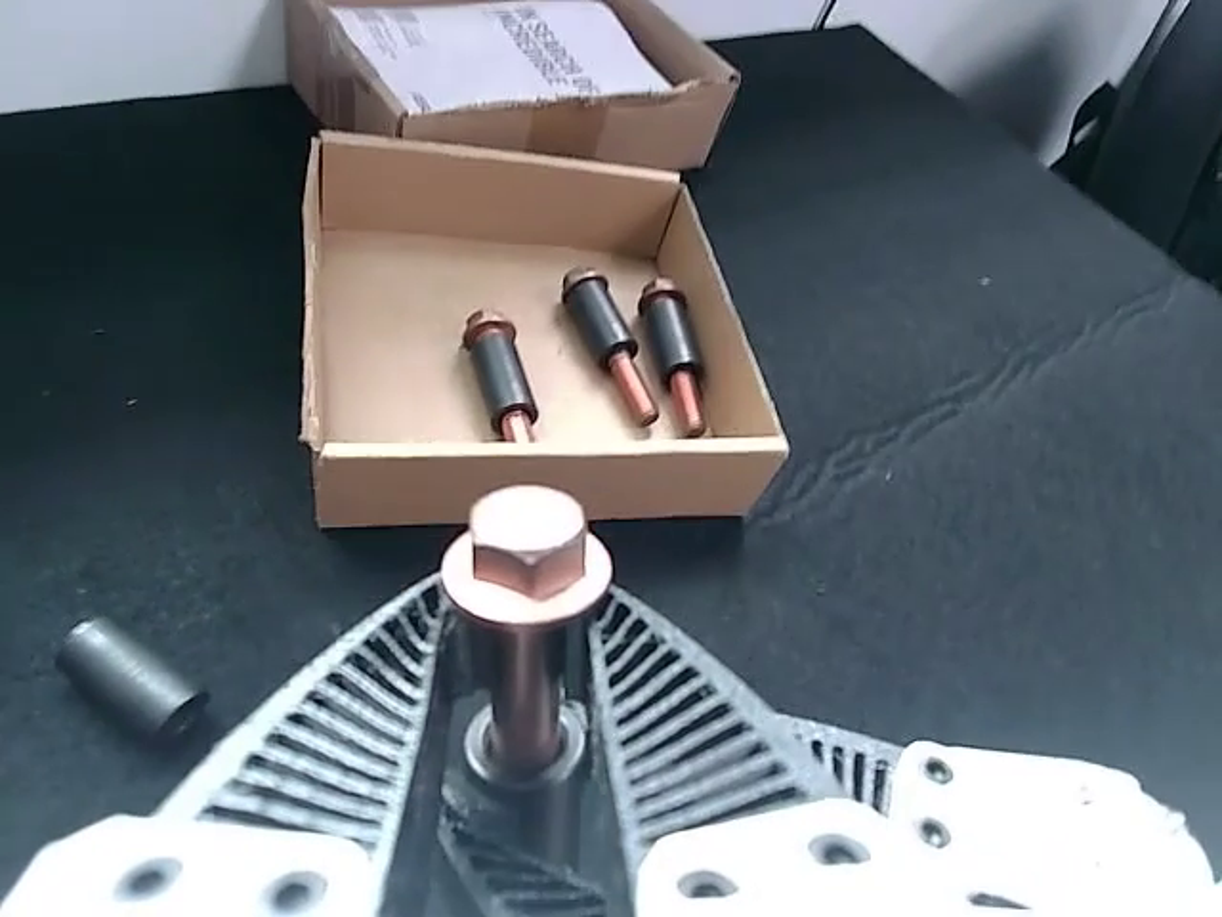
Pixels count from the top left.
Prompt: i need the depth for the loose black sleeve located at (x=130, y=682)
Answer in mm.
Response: Looks like 219 millimetres.

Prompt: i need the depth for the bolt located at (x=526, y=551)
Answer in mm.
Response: Looks like 110 millimetres.

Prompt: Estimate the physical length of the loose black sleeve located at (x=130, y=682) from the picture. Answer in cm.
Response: 3.8 centimetres.

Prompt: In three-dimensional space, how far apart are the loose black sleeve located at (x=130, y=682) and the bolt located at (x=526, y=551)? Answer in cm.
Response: That's roughly 16.0 centimetres.

